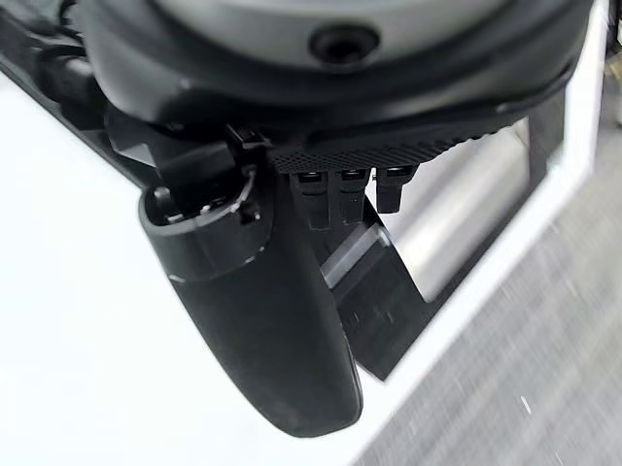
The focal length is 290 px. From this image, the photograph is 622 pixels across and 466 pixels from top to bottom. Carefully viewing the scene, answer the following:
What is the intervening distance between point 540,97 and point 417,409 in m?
0.567

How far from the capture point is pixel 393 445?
491 millimetres

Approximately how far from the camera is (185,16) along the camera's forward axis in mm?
38

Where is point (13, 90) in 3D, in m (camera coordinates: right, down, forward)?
(-0.162, -0.083, 0.157)

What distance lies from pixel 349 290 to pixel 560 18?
309 mm

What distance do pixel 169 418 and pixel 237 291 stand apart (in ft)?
0.928

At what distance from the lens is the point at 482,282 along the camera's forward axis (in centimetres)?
52.9

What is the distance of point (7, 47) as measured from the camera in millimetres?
113

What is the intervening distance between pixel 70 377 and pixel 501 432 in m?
0.538

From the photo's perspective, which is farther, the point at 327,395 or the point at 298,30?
the point at 327,395

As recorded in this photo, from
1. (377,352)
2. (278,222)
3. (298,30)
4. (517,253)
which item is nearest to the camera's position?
(298,30)

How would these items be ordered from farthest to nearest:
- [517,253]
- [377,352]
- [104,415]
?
[517,253]
[377,352]
[104,415]

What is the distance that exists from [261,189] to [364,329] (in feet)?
1.156

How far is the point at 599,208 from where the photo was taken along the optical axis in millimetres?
554

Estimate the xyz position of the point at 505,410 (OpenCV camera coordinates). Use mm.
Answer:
(298, 255, 446)

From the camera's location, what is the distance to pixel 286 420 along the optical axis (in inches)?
3.60

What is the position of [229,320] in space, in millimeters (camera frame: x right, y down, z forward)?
(-19, 18, 68)

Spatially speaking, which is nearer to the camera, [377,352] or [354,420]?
[354,420]

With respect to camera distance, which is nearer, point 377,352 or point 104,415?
point 104,415

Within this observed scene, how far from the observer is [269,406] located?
0.086 metres

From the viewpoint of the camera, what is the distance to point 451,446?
1.483ft

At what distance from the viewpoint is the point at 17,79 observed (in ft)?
0.451

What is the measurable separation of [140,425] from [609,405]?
0.575m
